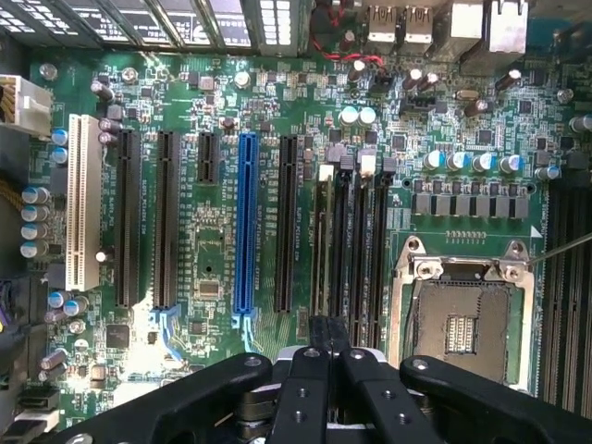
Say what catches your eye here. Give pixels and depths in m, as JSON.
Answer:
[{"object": "square silver processor socket", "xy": [459, 314], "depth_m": 0.192}]

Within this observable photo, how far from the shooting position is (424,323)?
7.53 inches

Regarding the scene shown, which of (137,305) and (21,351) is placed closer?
(21,351)

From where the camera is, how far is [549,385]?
7.65 inches

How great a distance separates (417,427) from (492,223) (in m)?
0.149

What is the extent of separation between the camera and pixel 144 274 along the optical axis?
188mm

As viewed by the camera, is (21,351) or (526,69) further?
(526,69)

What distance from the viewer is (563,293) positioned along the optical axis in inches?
7.55

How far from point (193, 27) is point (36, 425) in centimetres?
21.6

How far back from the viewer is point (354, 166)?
187mm

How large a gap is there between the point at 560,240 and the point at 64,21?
264mm

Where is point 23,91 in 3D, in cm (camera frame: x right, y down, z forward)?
(-12.4, -6.2, 16.4)

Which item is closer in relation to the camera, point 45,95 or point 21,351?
point 21,351

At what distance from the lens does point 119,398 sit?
0.189 m

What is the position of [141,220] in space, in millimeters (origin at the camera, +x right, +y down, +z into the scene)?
(-79, -3, 187)

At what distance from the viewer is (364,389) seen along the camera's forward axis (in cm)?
9.0

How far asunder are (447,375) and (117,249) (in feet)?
0.512

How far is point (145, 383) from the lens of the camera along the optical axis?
0.190m
